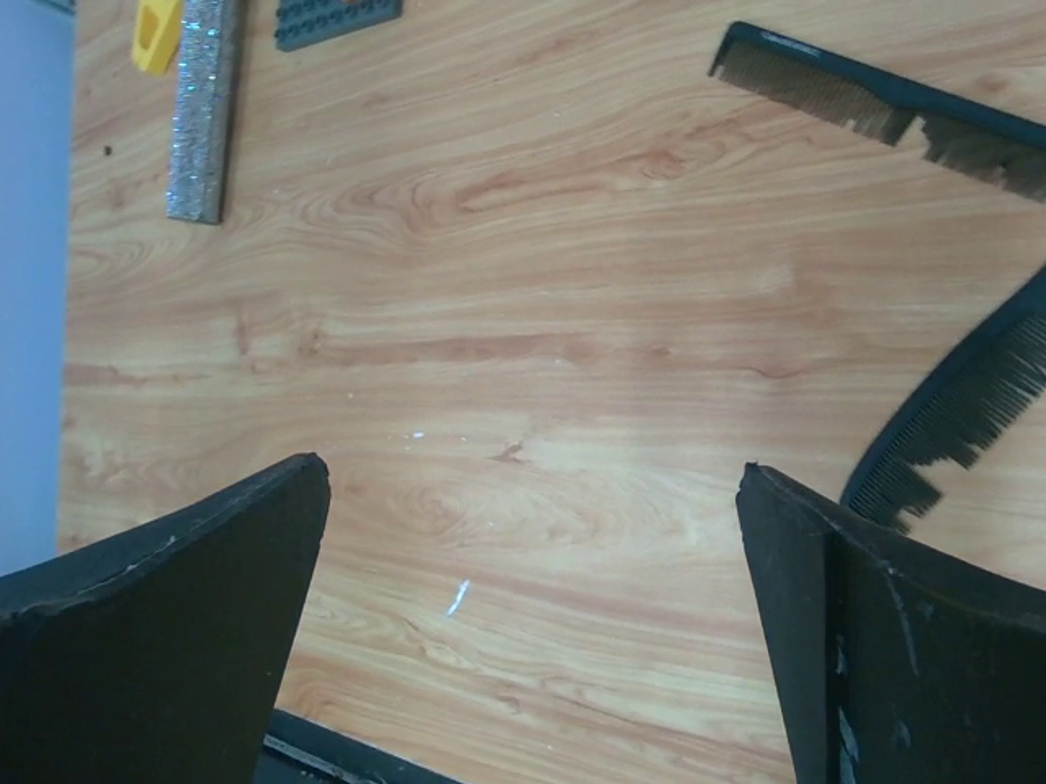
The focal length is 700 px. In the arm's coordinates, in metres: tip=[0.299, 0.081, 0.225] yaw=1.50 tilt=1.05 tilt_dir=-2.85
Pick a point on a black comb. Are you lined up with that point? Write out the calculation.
Black comb: pixel (991, 146)
Going straight down, the gripper lands at: (788, 453)
Gap right in the image ≈ 0.087 m
Gap up in the image ≈ 0.126 m
Image right, in the arm's axes = (cos(yaw), sin(yaw)) = (cos(1.50), sin(1.50)) = (0.071, 0.997)
Image up, in the arm's axes = (-sin(yaw), cos(yaw)) = (-0.997, 0.071)
Move = gap right * image right + gap up * image up = 0.087 * (0.071, 0.997) + 0.126 * (-0.997, 0.071) = (-0.119, 0.096) m
Target = tip + move = (0.299, 0.081) + (-0.119, 0.096) = (0.180, 0.177) m
Distance to move = sqrt((-0.119)^2 + 0.096^2) = 0.153 m
Lined up (within 0.02 m)? 0.153 >= 0.02, so no
